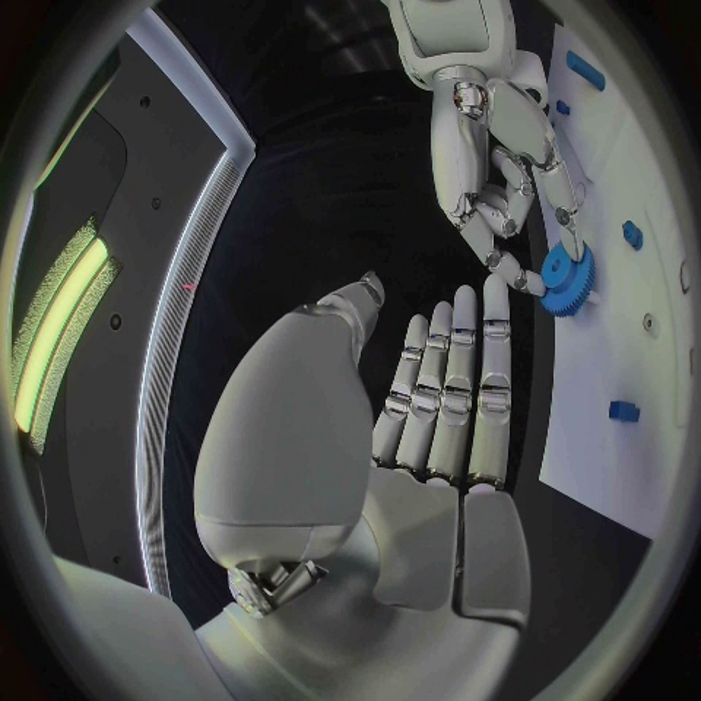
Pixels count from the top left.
**Question:** i need the depth for pixel (319, 250)
**Answer:** approx. 79.0 centimetres

**Question:** Say how far pixel (319, 250) is from pixel (390, 165).
**Answer:** approx. 48.5 centimetres

**Question:** Could you estimate how far pixel (390, 165) is from the camera?
**Answer:** approx. 77.7 centimetres

**Question:** distance from camera to pixel (206, 186)?
**Answer:** approx. 104.1 centimetres

**Question:** What's the distance between pixel (189, 221) and pixel (276, 181)?
**Answer:** approx. 66.0 centimetres

**Question:** Next: depth of pixel (276, 181) minus depth of pixel (434, 284).
**Answer:** approx. 42.8 centimetres

**Question:** What's the distance from my viewpoint to pixel (411, 227)?
**Answer:** approx. 68.1 centimetres

